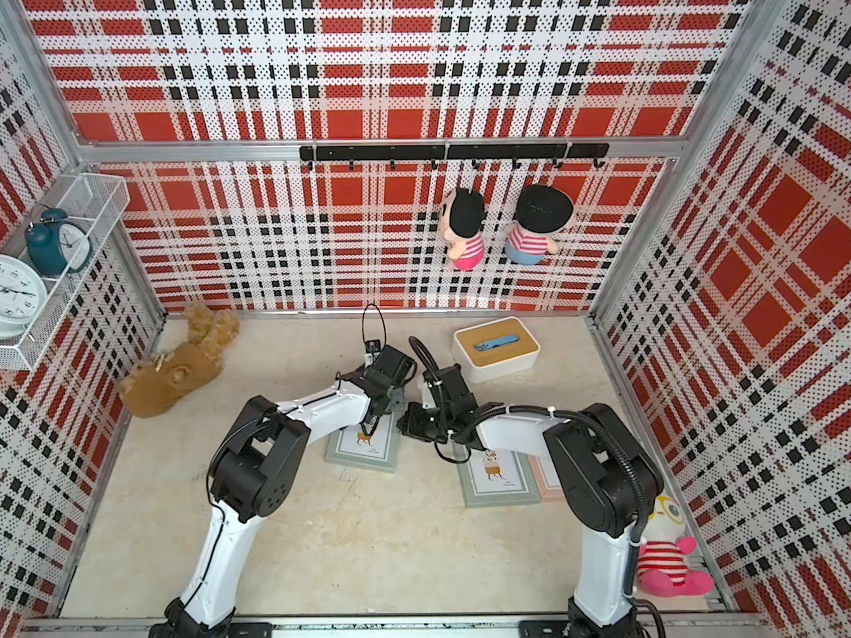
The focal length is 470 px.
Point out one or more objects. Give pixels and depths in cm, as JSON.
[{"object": "doll with pink clothes", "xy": [461, 226], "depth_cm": 95.1}, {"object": "doll with blue clothes", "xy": [531, 235], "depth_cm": 99.0}]
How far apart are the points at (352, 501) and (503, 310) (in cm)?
69.2
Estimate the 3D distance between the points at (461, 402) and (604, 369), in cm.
53.4
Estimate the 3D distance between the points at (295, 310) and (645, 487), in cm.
94.9
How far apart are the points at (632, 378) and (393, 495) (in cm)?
68.2
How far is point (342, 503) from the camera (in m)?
0.909
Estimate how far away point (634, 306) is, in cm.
113.4
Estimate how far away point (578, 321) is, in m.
1.230
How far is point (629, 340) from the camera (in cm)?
115.8
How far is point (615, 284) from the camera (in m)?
1.167
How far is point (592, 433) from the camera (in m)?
0.587
